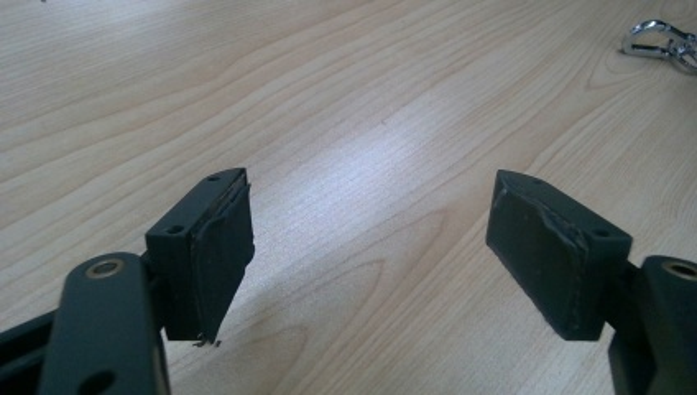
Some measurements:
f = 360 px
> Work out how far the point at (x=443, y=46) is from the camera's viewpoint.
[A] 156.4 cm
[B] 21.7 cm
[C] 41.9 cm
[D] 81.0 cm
B
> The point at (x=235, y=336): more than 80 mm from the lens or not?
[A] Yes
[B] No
A
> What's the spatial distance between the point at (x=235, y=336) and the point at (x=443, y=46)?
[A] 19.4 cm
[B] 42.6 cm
A
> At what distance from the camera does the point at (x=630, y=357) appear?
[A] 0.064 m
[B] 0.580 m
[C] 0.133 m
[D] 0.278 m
A
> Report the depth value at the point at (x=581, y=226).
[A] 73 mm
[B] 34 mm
A
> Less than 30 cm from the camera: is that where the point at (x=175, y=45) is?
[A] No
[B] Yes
B
